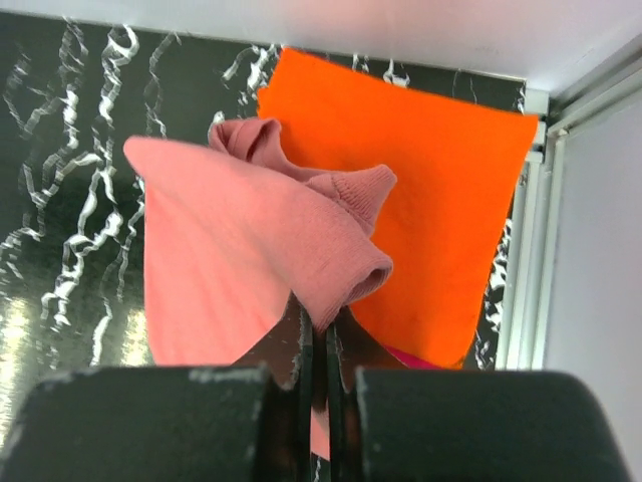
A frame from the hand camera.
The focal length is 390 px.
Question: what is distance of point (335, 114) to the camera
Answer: about 31 centimetres

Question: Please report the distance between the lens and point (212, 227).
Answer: about 17 centimetres

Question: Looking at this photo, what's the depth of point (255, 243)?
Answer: about 15 centimetres

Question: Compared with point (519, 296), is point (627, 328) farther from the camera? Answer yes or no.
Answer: no

